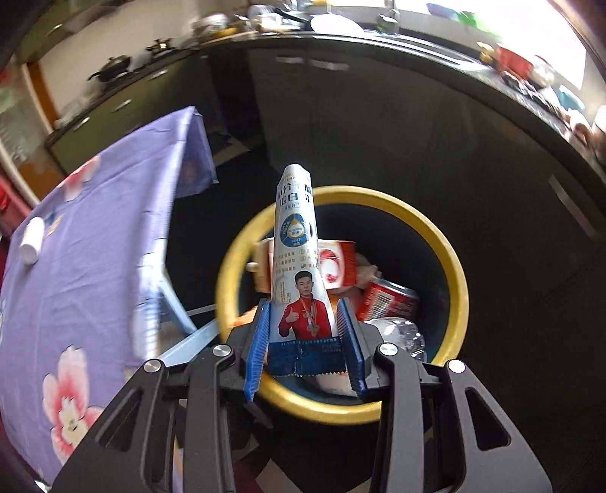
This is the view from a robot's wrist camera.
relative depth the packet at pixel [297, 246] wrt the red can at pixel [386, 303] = -11.2 centimetres
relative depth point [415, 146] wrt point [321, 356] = 32.1 centimetres
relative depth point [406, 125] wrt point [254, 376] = 32.9 centimetres
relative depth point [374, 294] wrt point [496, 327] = -20.5 centimetres
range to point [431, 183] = 44.5 centimetres
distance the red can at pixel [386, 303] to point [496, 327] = 51.5 centimetres
